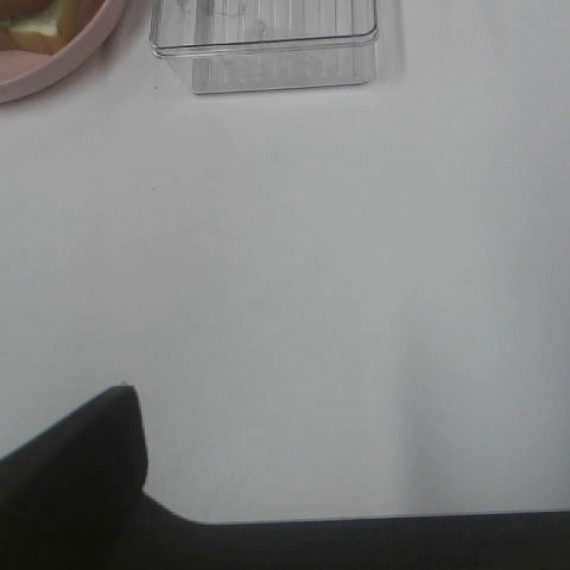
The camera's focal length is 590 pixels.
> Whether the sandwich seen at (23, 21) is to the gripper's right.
no
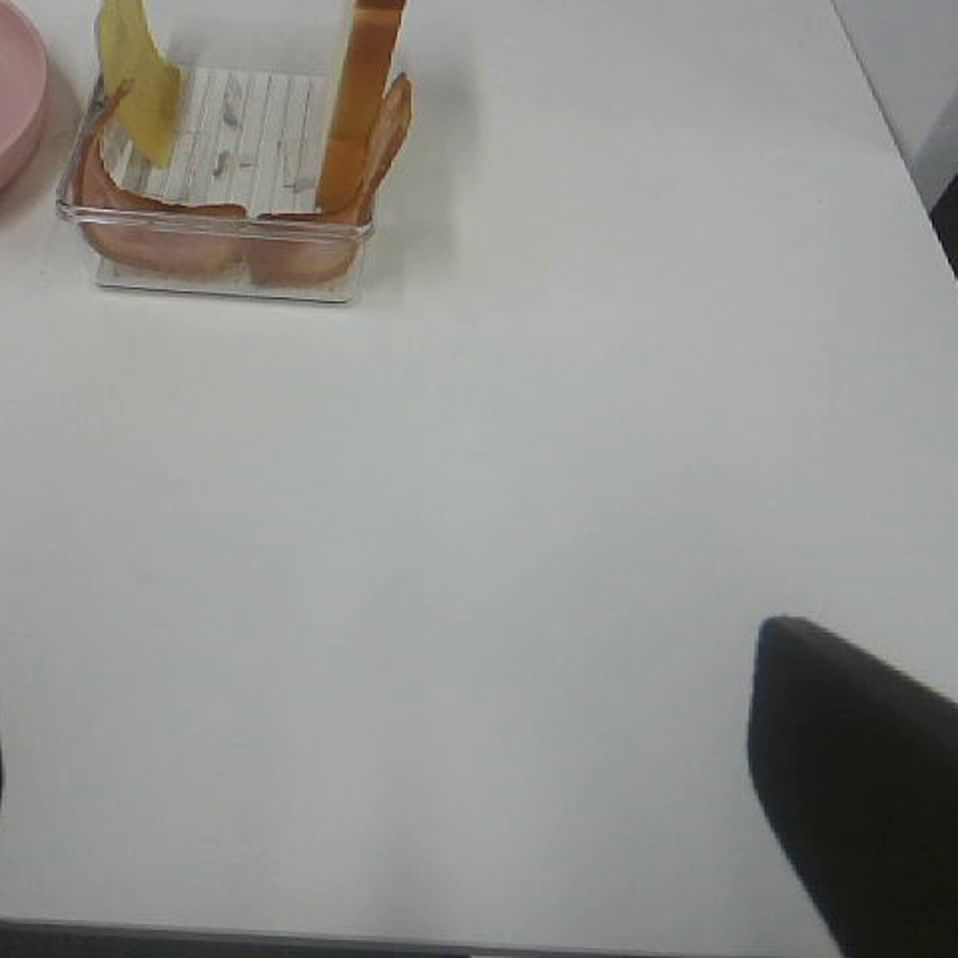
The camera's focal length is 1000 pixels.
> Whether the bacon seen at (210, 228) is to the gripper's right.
no
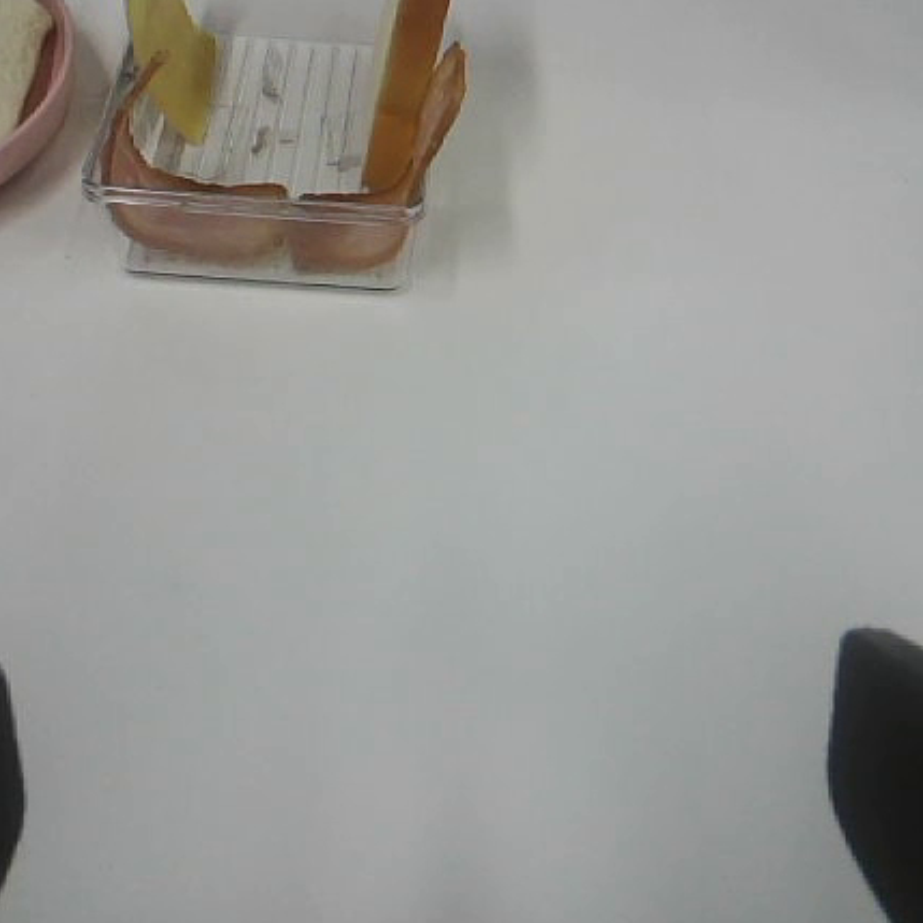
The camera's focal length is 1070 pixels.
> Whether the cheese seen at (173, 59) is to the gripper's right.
no
